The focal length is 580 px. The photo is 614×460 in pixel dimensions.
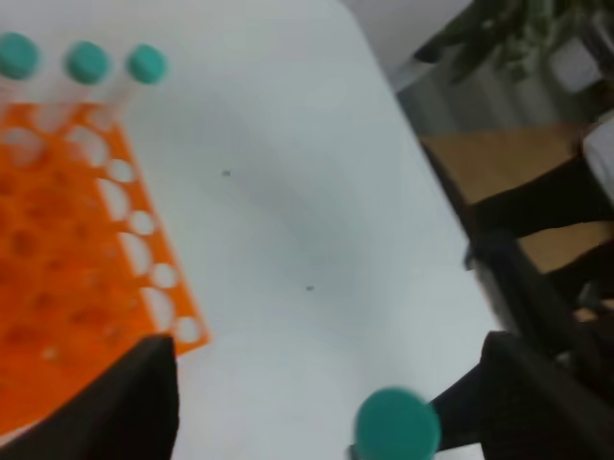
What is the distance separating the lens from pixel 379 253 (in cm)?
60.1

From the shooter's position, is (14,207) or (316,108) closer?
(14,207)

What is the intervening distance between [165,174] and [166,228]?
0.155 ft

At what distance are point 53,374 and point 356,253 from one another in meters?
0.333

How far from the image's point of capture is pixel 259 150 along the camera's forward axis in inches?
21.26

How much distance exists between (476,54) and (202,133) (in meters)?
1.439

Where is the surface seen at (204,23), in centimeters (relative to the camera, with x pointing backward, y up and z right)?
(-56.4, 20.2, -10.3)

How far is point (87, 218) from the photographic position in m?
0.337

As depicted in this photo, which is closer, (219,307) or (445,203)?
(219,307)

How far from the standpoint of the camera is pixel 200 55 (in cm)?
53.9

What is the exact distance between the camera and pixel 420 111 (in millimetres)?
2270

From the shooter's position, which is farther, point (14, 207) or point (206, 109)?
point (206, 109)

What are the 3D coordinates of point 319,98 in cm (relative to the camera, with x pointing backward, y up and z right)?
(-64.5, 15.0, 0.8)

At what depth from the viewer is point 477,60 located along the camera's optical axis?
1759 millimetres

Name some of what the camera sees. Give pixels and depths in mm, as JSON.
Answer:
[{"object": "wooden desk", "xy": [500, 163], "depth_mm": 2600}, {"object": "rack", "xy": [67, 240], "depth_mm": 324}]

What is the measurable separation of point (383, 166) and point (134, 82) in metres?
0.398

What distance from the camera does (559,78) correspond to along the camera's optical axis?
3681 millimetres

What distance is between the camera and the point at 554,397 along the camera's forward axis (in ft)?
0.306
